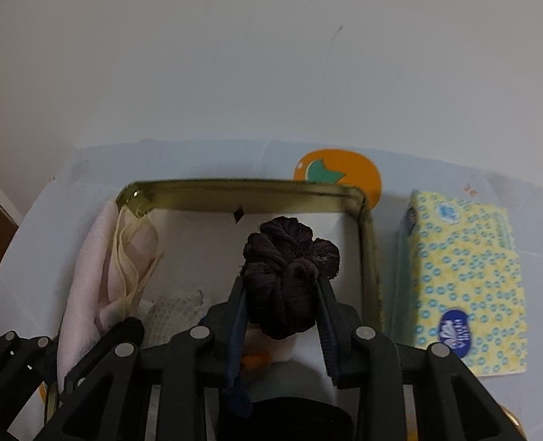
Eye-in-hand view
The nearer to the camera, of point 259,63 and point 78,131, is point 259,63.
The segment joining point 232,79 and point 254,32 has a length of 2.1 inches.
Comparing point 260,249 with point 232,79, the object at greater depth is point 232,79.
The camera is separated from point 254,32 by 6.8 inches.
